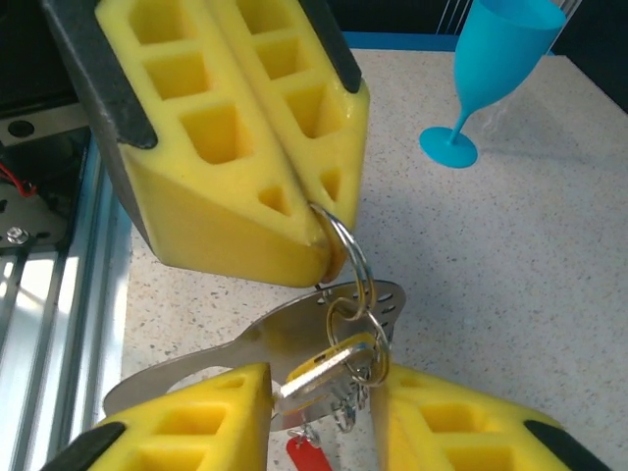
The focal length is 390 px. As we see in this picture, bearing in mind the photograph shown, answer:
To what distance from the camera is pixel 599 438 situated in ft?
0.951

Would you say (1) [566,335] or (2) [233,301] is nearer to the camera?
(2) [233,301]

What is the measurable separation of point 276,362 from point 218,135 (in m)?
0.076

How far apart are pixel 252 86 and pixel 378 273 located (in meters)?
0.295

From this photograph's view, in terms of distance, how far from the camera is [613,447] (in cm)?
28.7

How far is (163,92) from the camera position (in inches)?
2.65

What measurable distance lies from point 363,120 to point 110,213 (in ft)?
1.112

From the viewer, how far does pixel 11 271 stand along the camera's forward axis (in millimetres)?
304

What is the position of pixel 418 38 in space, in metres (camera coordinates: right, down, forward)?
(0.180, -0.350, 0.665)

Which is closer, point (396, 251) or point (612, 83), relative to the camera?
point (396, 251)

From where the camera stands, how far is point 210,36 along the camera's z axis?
0.228ft

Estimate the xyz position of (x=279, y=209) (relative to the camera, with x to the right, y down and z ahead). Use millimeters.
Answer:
(-6, -5, 69)

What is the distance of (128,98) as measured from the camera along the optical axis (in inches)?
2.45

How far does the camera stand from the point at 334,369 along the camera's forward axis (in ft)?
0.281

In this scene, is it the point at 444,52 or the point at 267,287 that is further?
the point at 444,52

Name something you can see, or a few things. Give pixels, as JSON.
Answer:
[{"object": "keyring", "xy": [365, 292]}, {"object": "red-headed key", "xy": [308, 457]}, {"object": "small silver ring", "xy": [351, 257]}, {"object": "yellow-headed key", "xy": [319, 365]}]

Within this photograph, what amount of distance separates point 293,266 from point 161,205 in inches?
0.99

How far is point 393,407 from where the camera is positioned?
0.068 metres
